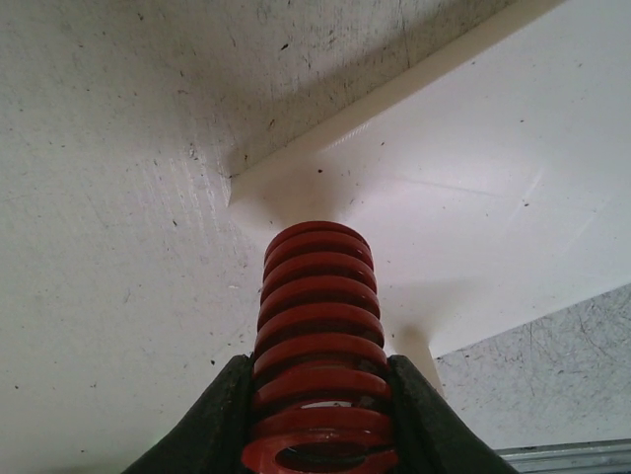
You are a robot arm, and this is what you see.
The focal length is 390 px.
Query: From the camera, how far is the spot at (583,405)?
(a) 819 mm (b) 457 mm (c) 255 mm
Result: (c)
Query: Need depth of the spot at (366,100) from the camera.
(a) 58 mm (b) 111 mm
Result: (b)
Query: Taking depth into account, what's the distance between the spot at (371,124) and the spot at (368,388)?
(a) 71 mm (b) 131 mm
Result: (a)
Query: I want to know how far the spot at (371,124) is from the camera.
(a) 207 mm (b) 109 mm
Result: (b)
